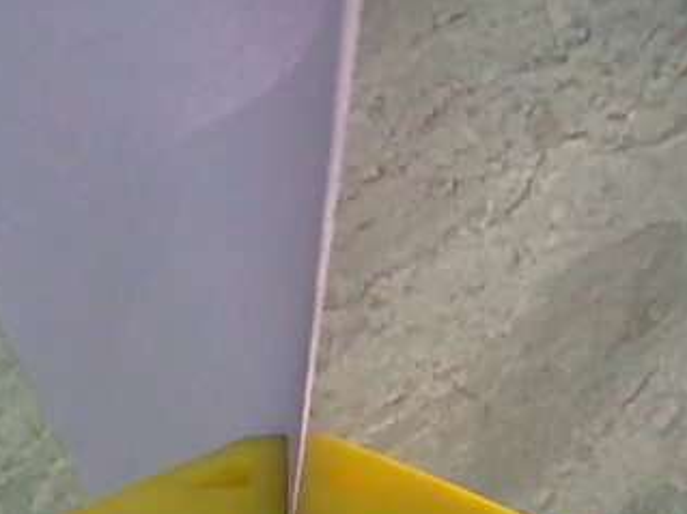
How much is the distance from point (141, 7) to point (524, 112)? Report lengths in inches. 2.1 in.
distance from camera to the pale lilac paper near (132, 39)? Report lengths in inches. 4.0 in.
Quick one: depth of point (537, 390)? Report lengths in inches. 4.8 in.
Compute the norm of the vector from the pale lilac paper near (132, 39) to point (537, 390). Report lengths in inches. 2.8 in.
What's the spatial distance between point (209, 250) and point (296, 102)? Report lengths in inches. 0.9 in.
